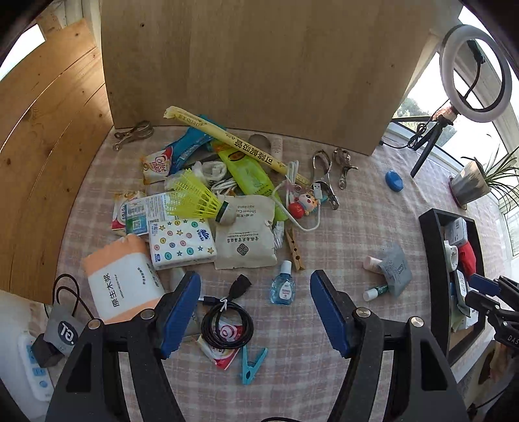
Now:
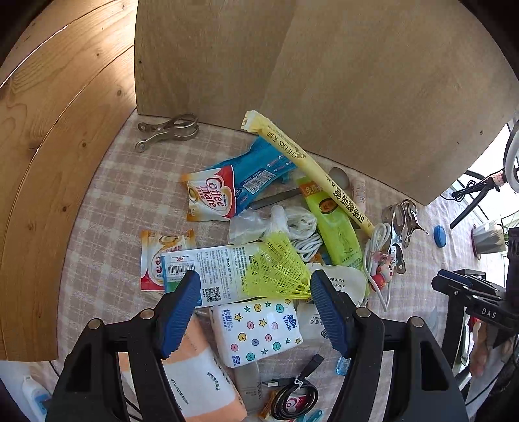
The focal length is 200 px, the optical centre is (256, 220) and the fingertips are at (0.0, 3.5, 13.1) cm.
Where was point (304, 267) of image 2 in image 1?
[210, 194]
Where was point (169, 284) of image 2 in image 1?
[128, 221]
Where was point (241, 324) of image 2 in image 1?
[163, 232]
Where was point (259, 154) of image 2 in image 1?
[189, 135]
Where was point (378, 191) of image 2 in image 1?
[304, 147]
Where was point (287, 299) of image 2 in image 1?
[201, 219]
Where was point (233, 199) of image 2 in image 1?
[170, 165]
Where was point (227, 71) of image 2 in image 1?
[162, 87]
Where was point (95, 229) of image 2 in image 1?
[87, 201]
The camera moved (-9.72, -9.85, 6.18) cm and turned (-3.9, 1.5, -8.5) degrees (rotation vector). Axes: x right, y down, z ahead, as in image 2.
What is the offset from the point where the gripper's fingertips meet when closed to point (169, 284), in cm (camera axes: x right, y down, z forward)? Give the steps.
Match in image 1: (128, 221)
Lens distortion: too large to triangulate
Depth ≈ 16.2 cm
Right of the camera ≈ -7.9 cm
Down from the camera ≈ 5.9 cm
From the fingertips = (right, down, depth) - fingertips = (-7.9, 5.9, 16.2) - (0.0, 3.5, 13.1) = (-7.9, 2.4, 3.1) cm
Between the fingers? no
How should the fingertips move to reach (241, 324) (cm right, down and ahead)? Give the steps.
Match in image 1: (163, 232)
Lens distortion: too large to triangulate
Depth ≈ 14.2 cm
Right of the camera ≈ -1.2 cm
Down from the camera ≈ 8.2 cm
From the fingertips = (right, down, depth) - fingertips = (-1.2, 8.2, 14.2) - (0.0, 3.5, 13.1) = (-1.2, 4.7, 1.1) cm
Between the fingers? no
